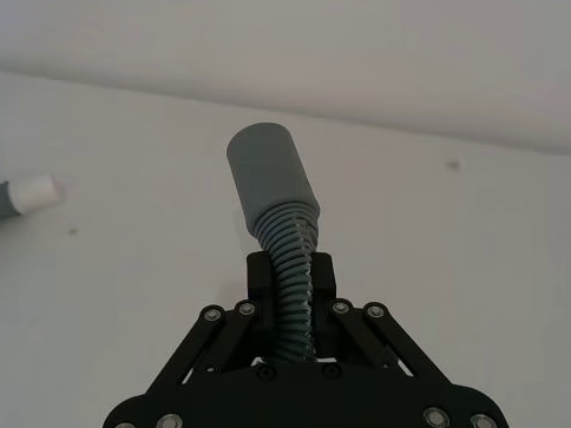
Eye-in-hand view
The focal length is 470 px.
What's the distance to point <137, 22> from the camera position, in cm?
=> 38.7 cm
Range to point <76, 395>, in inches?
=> 9.5 in
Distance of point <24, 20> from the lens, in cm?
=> 41.4 cm
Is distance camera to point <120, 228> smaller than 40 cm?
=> yep
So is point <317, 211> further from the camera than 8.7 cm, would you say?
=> yep
